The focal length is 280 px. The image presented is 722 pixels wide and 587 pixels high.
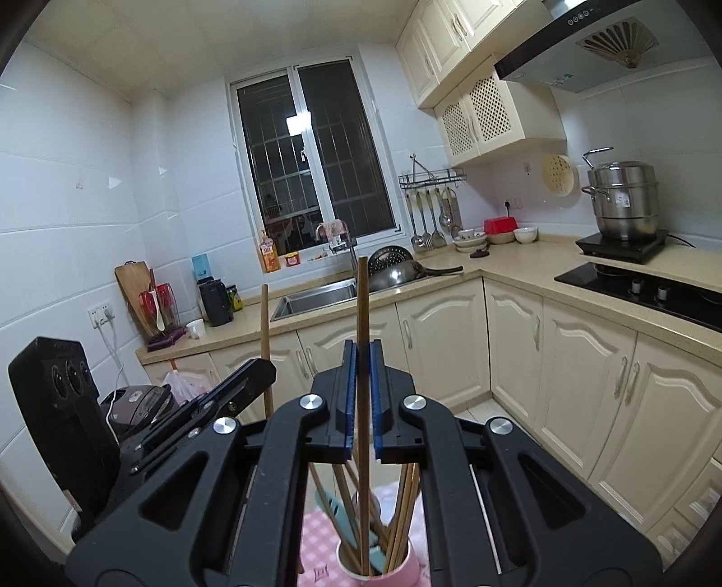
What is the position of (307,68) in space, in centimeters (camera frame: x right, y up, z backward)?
(-39.0, 144.5, -150.1)

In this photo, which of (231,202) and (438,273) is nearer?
(438,273)

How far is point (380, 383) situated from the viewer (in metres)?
0.091

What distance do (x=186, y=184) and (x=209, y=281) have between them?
65.9cm

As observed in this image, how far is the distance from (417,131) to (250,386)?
71.91 inches

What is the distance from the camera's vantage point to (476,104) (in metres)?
1.149

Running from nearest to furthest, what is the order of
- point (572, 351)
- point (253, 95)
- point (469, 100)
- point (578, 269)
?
point (572, 351) < point (578, 269) < point (469, 100) < point (253, 95)

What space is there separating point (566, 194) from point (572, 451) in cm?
116.1

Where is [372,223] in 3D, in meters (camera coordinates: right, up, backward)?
(0.055, 0.347, -1.774)

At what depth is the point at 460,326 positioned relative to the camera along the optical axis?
123.4 centimetres

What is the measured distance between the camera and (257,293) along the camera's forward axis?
1628mm

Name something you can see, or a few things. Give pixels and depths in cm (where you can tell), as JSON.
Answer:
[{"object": "teal utensil", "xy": [336, 508], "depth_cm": 22.1}, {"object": "pink cup", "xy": [397, 565]}, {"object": "darker upright chopstick", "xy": [362, 303]}, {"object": "pink checkered cloth", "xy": [316, 538]}]

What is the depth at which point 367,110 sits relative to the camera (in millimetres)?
1603

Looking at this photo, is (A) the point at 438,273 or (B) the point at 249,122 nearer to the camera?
(A) the point at 438,273

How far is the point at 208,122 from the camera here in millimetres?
1374

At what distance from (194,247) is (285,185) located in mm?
688

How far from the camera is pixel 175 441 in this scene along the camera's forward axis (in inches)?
3.51

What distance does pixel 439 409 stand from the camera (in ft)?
0.246
